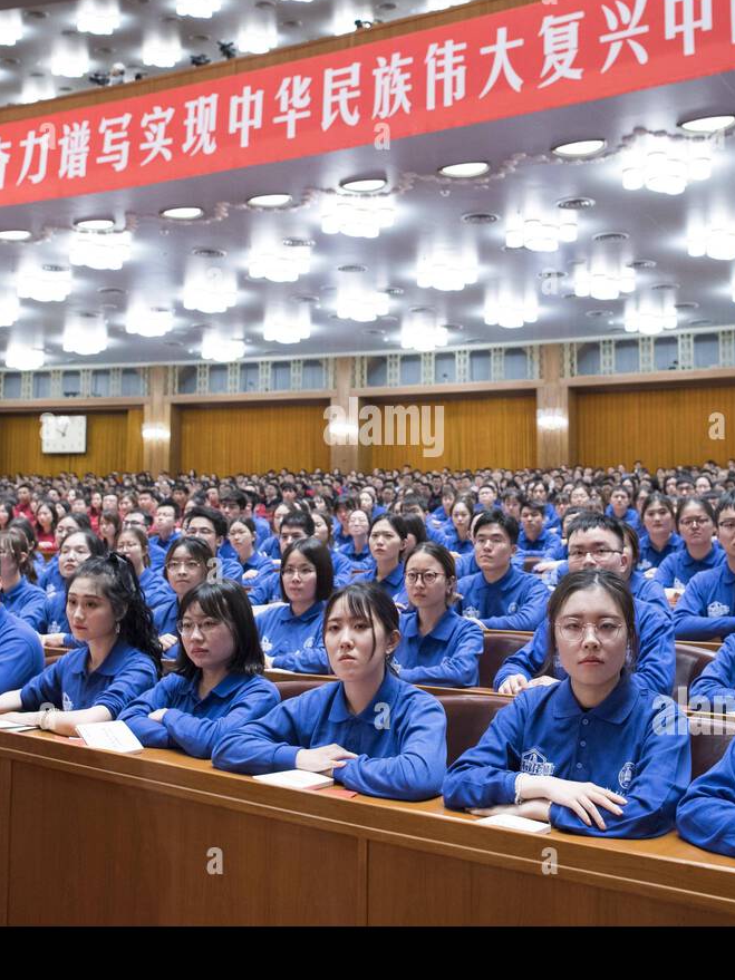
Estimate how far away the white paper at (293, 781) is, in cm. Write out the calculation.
Opposite edges: (253, 776), (333, 782)
Actual size ≈ 19.3 cm
Size in pixels = √((333 - 253)² + (782 - 776)²) = 80 px
Focal length ≈ 960 px
Depth = focal length × actual size / size in pixels = 960 × 19.3 / 80 = 231.6 cm
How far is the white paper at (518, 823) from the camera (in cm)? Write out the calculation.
Opposite edges: (479, 818), (548, 833)
Actual size ≈ 14.7 cm
Size in pixels = √((548 - 479)² + (833 - 818)²) = 71 px
Depth = focal length × actual size / size in pixels = 960 × 14.7 / 71 = 198.8 cm
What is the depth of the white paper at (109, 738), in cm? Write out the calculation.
Opposite edges: (78, 736), (136, 736)
Actual size ≈ 16.1 cm
Size in pixels = 136 - 78 = 58 px
Depth = focal length × actual size / size in pixels = 960 × 16.1 / 58 = 266.5 cm
